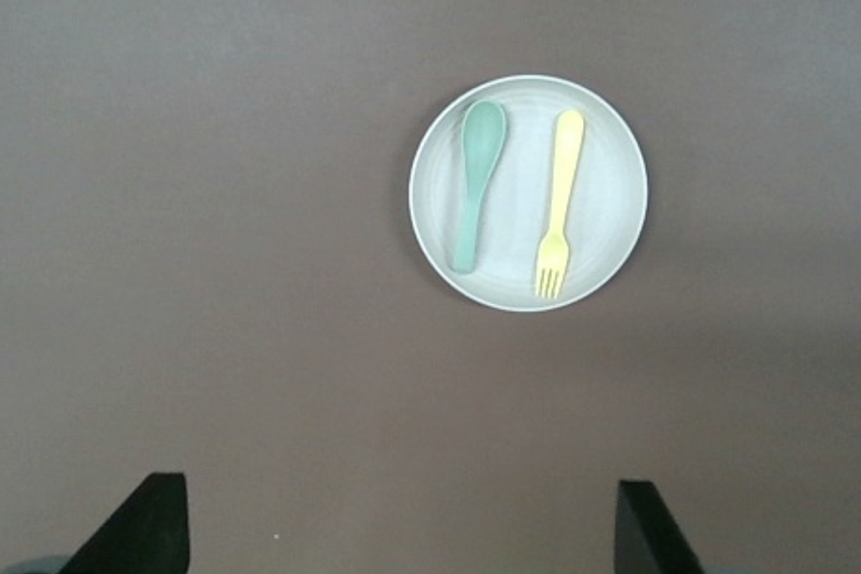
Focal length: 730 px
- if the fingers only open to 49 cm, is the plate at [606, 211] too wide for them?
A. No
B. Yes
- A
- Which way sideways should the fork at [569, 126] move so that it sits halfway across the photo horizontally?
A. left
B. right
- A
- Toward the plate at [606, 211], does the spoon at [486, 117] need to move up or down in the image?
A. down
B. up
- A
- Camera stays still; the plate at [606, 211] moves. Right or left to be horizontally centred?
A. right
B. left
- B
